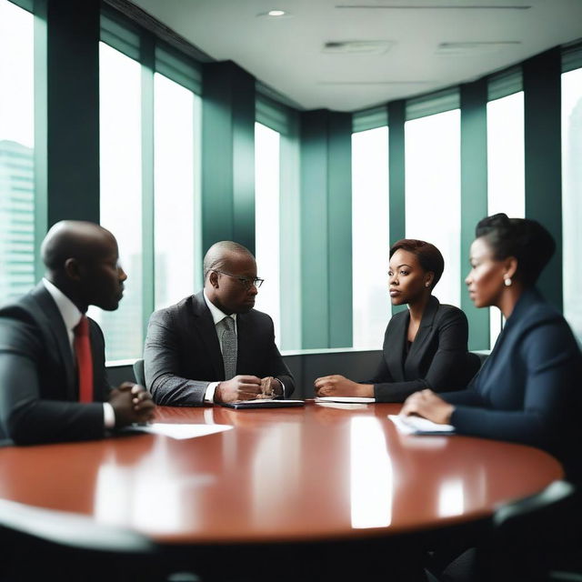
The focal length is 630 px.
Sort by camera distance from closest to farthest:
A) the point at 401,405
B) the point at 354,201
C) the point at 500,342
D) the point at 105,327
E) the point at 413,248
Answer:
the point at 500,342 < the point at 401,405 < the point at 413,248 < the point at 105,327 < the point at 354,201

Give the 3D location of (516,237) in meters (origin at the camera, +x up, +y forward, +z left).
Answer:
(0.17, 2.07, -0.74)

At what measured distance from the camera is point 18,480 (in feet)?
4.60

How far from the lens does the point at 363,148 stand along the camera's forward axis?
23.4 ft

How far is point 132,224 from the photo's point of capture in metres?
4.92

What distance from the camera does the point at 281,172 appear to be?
7062 millimetres

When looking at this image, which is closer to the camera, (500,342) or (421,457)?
(421,457)

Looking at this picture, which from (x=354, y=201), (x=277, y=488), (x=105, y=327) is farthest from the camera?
(x=354, y=201)

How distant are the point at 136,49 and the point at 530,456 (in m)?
4.40

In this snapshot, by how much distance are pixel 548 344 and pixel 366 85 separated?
5.04 m

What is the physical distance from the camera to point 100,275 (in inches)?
80.0

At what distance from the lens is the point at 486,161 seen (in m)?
6.13

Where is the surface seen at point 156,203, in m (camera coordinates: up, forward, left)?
(0.73, 5.29, 1.12)

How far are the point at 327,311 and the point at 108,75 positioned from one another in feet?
11.5

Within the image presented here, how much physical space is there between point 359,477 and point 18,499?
720mm

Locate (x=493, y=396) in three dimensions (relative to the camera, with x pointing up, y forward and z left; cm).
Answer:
(-34, 206, -66)

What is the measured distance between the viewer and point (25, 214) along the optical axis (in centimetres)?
397

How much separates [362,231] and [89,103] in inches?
143

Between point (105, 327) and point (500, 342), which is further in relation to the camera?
point (105, 327)

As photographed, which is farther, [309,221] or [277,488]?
[309,221]

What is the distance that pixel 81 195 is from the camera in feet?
13.6

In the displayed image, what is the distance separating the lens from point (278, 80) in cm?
621

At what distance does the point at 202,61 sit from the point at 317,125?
6.00 ft
